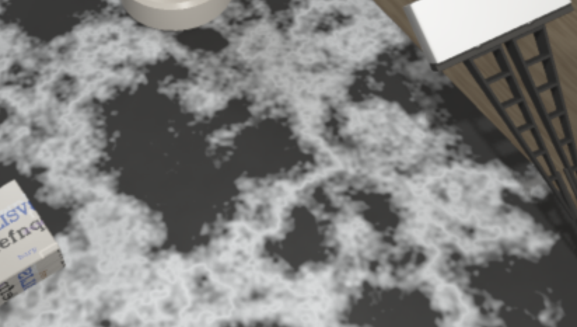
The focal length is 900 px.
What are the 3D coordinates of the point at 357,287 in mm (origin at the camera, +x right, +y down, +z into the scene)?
(49, 89, 673)

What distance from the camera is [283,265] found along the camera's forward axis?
680 millimetres

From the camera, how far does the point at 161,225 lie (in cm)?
69.5

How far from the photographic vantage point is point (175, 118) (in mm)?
755

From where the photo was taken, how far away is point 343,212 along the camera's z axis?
708 mm

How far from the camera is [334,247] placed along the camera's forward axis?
2.265 feet

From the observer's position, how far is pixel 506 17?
1.885ft

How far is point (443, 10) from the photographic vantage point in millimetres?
572

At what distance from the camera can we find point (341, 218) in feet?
2.314

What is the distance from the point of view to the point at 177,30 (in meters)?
0.807
